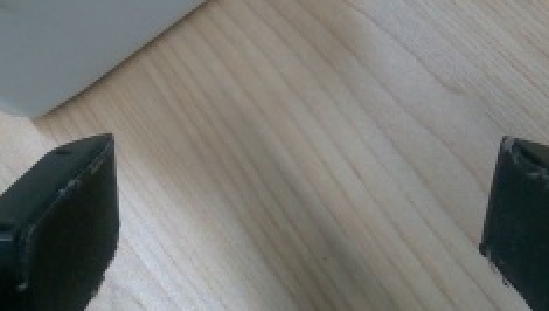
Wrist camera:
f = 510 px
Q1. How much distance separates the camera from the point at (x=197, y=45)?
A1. roughly 18.7 cm

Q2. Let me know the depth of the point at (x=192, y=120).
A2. roughly 17.9 cm

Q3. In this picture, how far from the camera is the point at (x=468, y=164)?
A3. roughly 16.3 cm

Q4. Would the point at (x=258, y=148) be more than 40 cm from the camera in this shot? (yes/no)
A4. no

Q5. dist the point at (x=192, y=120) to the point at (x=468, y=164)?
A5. roughly 9.3 cm

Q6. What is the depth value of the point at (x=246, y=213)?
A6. roughly 16.7 cm

